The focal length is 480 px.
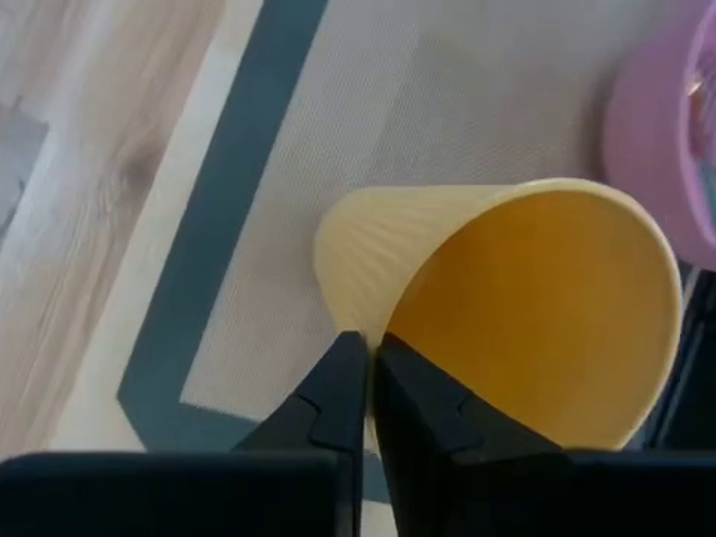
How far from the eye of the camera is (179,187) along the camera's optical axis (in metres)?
0.20

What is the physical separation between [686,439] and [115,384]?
348mm

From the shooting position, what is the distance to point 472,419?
2.66 inches

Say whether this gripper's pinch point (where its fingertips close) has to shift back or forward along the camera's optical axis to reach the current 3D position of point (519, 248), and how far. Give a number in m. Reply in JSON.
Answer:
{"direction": "forward", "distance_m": 0.041}

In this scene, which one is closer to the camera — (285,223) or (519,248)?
(519,248)

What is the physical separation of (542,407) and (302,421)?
0.316 ft

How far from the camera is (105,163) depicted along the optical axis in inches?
7.63

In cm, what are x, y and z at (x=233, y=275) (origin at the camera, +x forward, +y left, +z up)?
(21.7, 5.7, -0.3)

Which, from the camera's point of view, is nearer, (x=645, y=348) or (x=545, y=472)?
(x=545, y=472)

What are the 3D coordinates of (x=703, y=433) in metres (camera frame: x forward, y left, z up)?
(0.331, -0.227, -0.109)

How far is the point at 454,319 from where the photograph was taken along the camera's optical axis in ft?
0.56

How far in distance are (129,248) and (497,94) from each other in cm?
19.9

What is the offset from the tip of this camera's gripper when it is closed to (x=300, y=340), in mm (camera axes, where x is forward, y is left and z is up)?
(121, 31, -15)

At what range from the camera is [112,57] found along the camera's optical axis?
0.629 ft

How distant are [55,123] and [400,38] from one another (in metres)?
0.16

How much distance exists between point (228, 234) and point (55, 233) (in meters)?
0.07

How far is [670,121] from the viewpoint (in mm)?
208

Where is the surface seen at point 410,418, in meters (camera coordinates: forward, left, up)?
(0.073, -0.008, -0.023)

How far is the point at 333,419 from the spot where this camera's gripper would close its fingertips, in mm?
44

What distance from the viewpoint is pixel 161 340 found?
0.21 metres

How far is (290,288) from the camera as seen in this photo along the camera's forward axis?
22.7 centimetres

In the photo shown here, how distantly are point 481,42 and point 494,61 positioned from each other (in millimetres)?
12

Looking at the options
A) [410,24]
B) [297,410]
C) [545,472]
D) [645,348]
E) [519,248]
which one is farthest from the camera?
[410,24]

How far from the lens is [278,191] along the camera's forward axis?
0.725 ft

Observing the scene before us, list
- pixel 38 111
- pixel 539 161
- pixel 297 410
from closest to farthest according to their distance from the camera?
pixel 297 410
pixel 38 111
pixel 539 161

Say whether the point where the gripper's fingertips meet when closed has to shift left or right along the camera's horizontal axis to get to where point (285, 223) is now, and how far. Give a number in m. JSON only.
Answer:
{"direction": "left", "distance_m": 0.037}

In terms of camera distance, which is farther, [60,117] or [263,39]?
[263,39]
